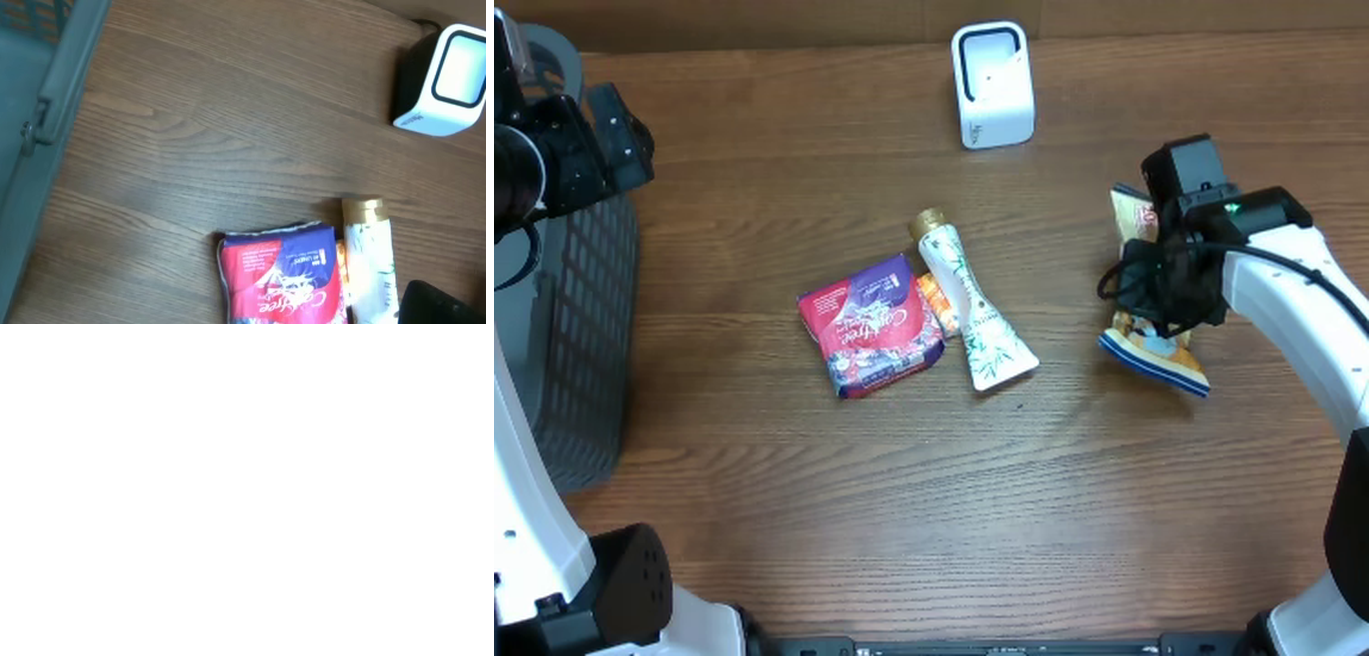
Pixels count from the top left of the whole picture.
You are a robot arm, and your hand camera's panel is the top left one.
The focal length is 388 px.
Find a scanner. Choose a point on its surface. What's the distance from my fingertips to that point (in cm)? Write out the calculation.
Where the fingertips would meet: pixel (187, 302), depth ≈ 9.5 cm
Scanner: pixel (449, 78), depth ≈ 47.0 cm
Forward = object depth - fingertip depth = 47.0 - 9.5 = 37.5 cm
Right of the fingertips ≈ 31.8 cm
Down from the fingertips ≈ -14.0 cm
Total distance = sqrt(forward^2 + right^2 + down^2) = sqrt(37.5^2 + 31.8^2 + (-14.0)^2) = 51.1 cm
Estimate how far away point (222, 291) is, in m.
0.461
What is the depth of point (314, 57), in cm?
52.3
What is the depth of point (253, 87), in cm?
50.2
